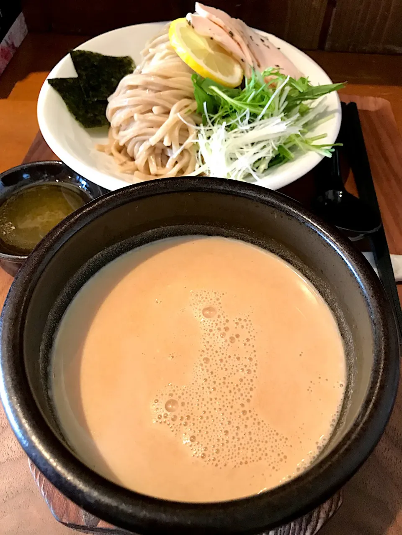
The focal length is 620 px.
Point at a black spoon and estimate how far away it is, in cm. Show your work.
Position in the image: (342, 201)
Edges: (318, 164), (363, 235)
Size in pixels = √((363 - 318)² + (235 - 164)²) = 84 px
Physical size ≈ 5.6 cm
Depth = focal length × physical size / size in pixels = 620 × 5.6 / 84 = 41.3 cm
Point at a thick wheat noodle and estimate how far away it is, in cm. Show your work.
Position in the image: (154, 116)
Edges: (147, 179), (166, 29)
Size in pixels = √((166 - 147)² + (179 - 29)²) = 151 px
Physical size ≈ 11.1 cm
Depth = focal length × physical size / size in pixels = 620 × 11.1 / 151 = 45.6 cm
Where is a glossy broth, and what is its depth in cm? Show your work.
Position in the image: (198, 371)
Edges: (55, 369), (344, 371)
Size in pixels = √((344 - 55)² + (371 - 369)²) = 289 px
Physical size ≈ 14.3 cm
Depth = focal length × physical size / size in pixels = 620 × 14.3 / 289 = 30.7 cm
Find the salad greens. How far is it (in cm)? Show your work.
Position in the image: (257, 123)
Edges: (197, 141), (344, 85)
Size in pixels = √((344 - 197)² + (141 - 85)²) = 157 px
Physical size ≈ 11.2 cm
Depth = focal length × physical size / size in pixels = 620 × 11.2 / 157 = 44.2 cm
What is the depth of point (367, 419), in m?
0.264
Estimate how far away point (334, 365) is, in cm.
31.2
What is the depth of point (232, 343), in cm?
31.5
